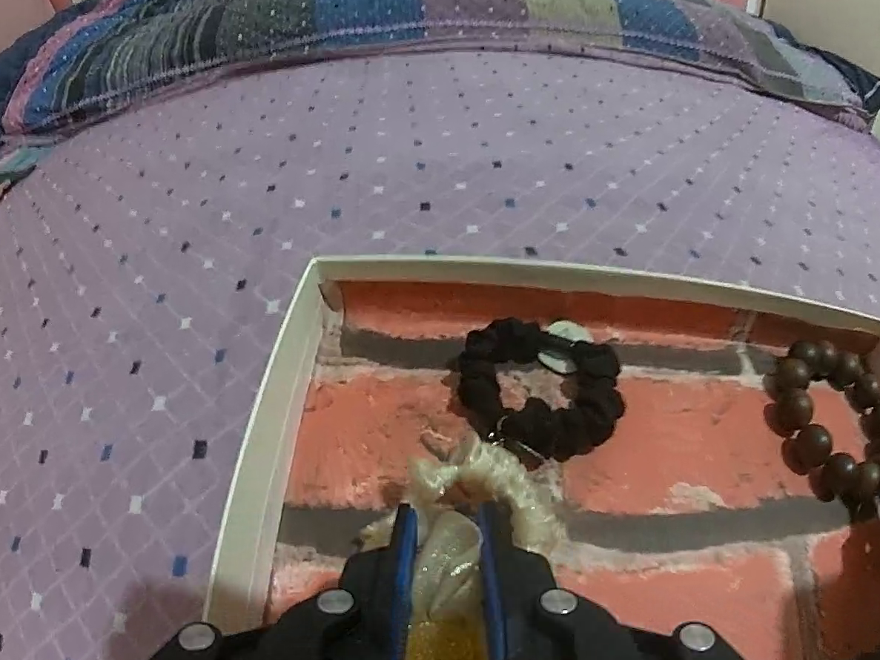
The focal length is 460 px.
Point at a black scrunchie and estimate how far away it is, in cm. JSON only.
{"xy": [568, 432], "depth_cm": 15.9}
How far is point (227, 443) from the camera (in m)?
0.170
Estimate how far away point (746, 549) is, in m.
0.140
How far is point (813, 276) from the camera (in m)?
0.238
